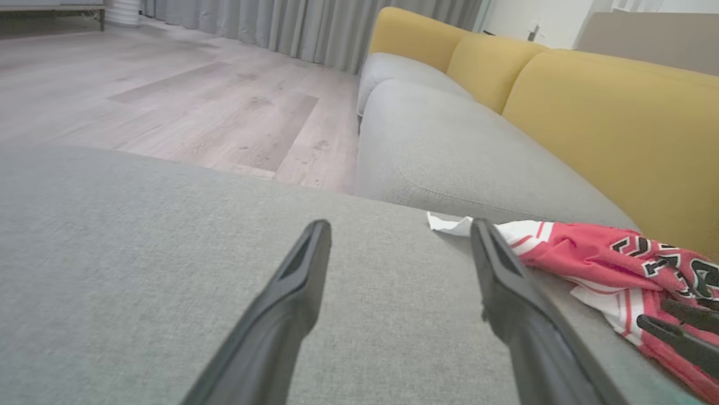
### what is distance of the spot at pixel column 537, row 78 to the camera
about 1.33 m

### Of the spot at pixel column 161, row 132 and the spot at pixel column 121, row 37, which lies nearer to the camera?
the spot at pixel column 161, row 132

### Say how far the wood floor at column 152, row 92 is from the spot at pixel column 161, row 132.
about 0.45 m

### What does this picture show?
A gripper's two dark fingers reach over a grey cushioned surface with a red and white cloth on it, beside a grey and yellow sofa in a room with a wood-look floor.

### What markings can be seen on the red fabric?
It has black lettering outlined in white, along with white areas and stripes.

### Is distance camera to the wood floor at column 152, row 92 smaller than 0.9 m? Reply YES or NO.
NO

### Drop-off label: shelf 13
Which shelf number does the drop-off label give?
Shelf 13

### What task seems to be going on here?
It looks like a piece of fabric on the sofa is being handled, perhaps to fold it or pick it up.

